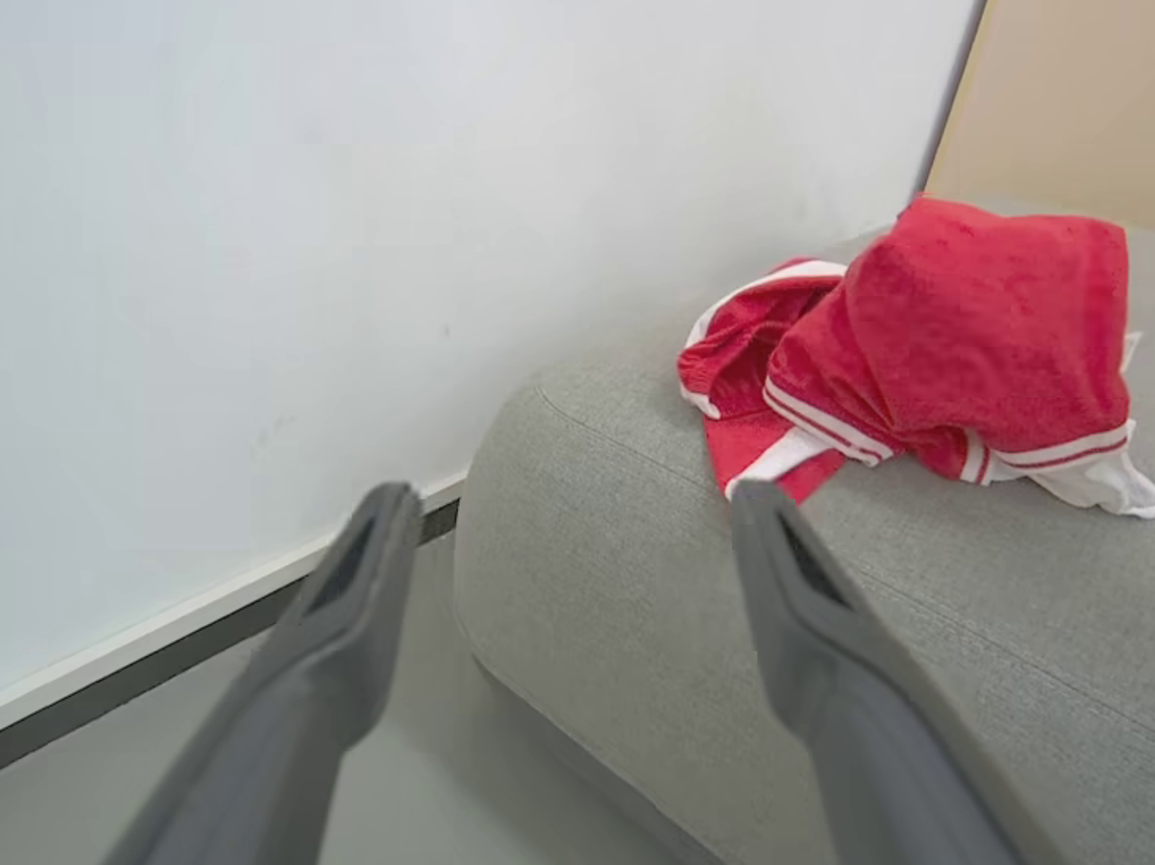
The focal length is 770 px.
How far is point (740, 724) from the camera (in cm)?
43.0
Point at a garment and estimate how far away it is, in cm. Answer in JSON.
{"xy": [938, 352], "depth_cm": 37.7}
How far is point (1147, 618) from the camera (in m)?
0.35
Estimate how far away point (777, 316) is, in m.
0.47
